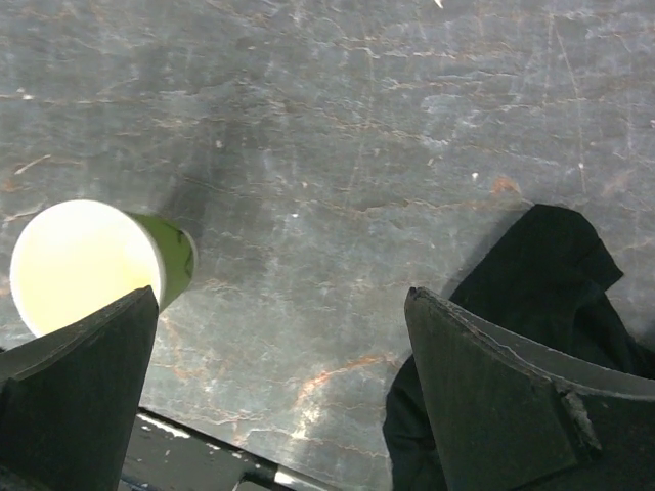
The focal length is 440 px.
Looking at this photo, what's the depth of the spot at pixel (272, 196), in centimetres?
33.6 centimetres.
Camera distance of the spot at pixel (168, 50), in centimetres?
32.7 centimetres.
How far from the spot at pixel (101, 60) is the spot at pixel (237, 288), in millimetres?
208 millimetres.
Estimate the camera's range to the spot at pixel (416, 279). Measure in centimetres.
34.0 centimetres.
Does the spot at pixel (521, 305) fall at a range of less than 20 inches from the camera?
Yes.
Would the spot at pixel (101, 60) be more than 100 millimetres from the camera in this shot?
Yes.
